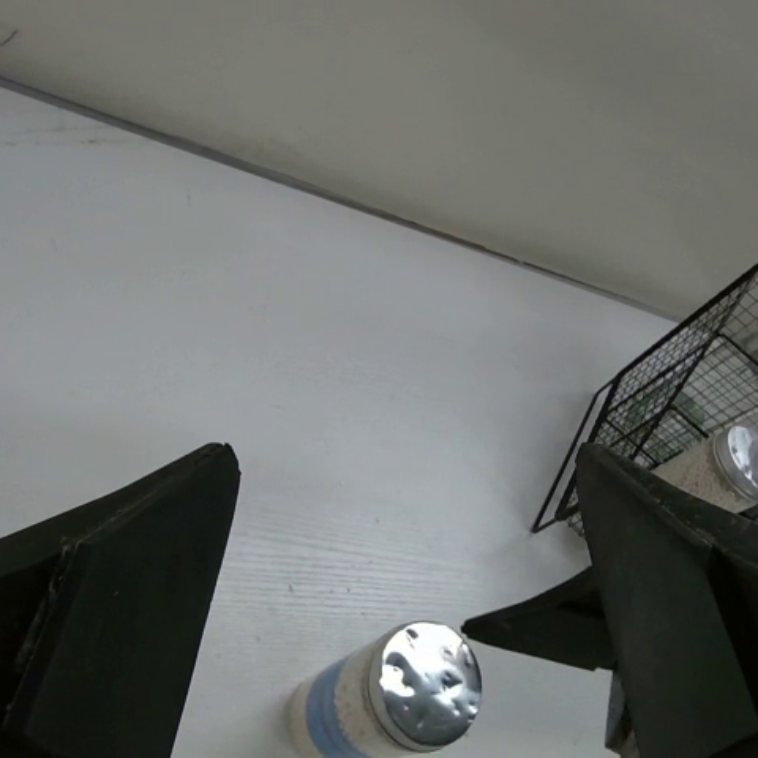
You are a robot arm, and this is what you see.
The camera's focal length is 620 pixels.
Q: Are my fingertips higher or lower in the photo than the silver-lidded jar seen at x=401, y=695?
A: higher
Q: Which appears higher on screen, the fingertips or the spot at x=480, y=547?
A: the fingertips
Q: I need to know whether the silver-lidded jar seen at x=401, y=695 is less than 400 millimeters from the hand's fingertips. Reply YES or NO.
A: YES
